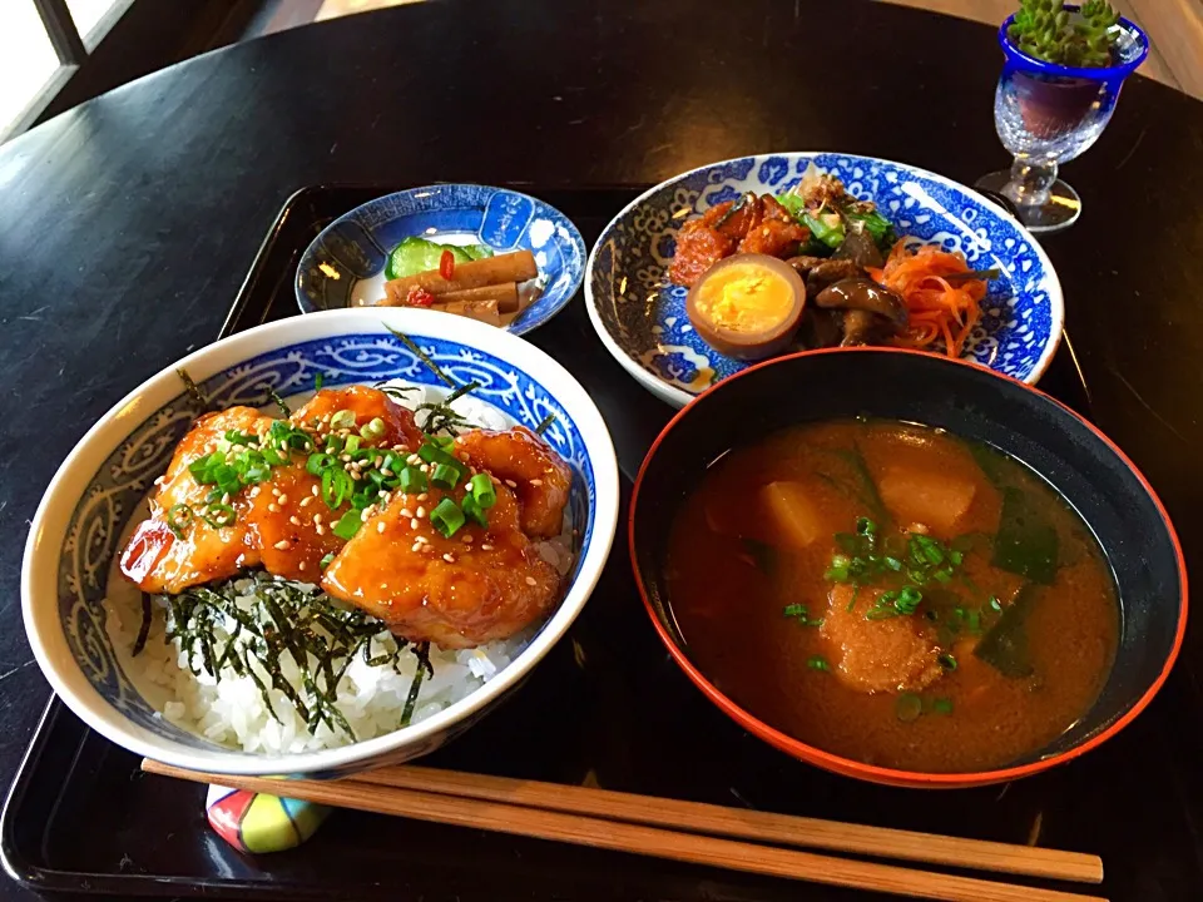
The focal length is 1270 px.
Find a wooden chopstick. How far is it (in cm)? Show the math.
Position in the image: (751, 822)
Edges: (355, 777), (1102, 872)
Span in pixels = sqrt((1102 - 355)^2 + (872 - 777)^2) = 753 px
Physical span: about 16.4 cm
Distance = focal length * physical span / span in pixels = 1270 * 16.4 / 753 = 27.7 cm
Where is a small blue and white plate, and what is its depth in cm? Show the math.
Position in the image: (894, 191)
Edges: (589, 273), (1048, 258)
Span in pixels = sqrt((1048 - 589)^2 + (273 - 258)^2) = 459 px
Physical span: about 15.7 cm
Distance = focal length * physical span / span in pixels = 1270 * 15.7 / 459 = 43.4 cm
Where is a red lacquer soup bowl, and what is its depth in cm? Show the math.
Position in the image: (968, 420)
Edges: (663, 431), (1186, 596)
Span in pixels = sqrt((1186 - 663)^2 + (596 - 431)^2) = 548 px
Physical span: about 13.6 cm
Distance = focal length * physical span / span in pixels = 1270 * 13.6 / 548 = 31.5 cm
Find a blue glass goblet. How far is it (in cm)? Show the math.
Position in the image: (1055, 120)
Edges: (1020, 218), (1120, 20)
Span in pixels = sqrt((1120 - 1020)^2 + (218 - 20)^2) = 222 px
Physical span: about 7.7 cm
Distance = focal length * physical span / span in pixels = 1270 * 7.7 / 222 = 44.0 cm
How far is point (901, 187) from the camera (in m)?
0.453
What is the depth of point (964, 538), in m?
0.318
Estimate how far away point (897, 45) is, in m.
0.532
